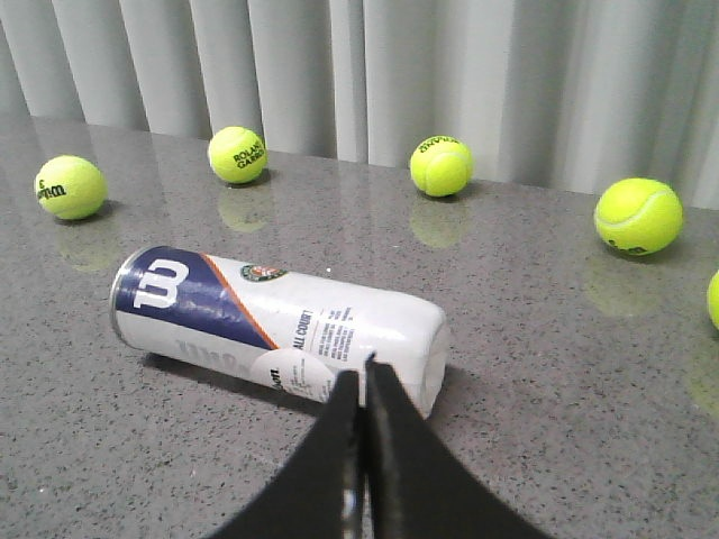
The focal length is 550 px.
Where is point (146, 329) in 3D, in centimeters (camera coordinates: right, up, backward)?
(-13.1, -4.6, -34.8)

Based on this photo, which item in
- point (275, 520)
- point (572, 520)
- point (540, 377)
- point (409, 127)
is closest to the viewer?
point (275, 520)

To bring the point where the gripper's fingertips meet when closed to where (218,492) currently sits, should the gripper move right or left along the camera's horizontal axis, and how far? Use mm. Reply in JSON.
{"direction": "left", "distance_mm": 75}

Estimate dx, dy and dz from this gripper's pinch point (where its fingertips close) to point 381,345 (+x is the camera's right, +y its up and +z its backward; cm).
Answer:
(1.0, -1.5, -17.4)

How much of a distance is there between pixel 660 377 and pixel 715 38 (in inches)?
14.08

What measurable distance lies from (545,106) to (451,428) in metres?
0.428

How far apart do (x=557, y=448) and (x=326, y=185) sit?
0.434 m

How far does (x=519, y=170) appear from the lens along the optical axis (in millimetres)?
656

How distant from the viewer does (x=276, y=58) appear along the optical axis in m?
0.719

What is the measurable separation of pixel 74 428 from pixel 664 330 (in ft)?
1.310

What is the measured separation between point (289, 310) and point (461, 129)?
0.431 metres

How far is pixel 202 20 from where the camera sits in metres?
0.745

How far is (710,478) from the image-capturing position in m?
0.290

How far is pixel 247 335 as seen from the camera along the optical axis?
31.9cm

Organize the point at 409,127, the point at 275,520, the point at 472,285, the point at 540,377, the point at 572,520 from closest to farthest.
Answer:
the point at 275,520 → the point at 572,520 → the point at 540,377 → the point at 472,285 → the point at 409,127

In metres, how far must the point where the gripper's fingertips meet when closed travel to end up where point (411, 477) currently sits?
0.043

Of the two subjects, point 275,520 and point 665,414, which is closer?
point 275,520

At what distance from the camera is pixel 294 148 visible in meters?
0.779

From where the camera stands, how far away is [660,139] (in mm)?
587

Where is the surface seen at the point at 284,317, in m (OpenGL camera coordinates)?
(-0.040, -0.034, -0.313)

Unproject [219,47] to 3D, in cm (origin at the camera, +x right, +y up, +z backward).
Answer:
(-18.6, 28.5, -75.9)

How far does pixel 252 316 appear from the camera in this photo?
32.0 centimetres

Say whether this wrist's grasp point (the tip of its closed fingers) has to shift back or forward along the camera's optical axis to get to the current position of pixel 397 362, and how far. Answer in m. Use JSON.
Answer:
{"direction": "forward", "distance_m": 0.170}

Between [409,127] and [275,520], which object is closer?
[275,520]

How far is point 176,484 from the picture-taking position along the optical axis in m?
0.299

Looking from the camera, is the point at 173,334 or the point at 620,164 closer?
the point at 173,334

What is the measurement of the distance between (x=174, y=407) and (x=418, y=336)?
0.167m
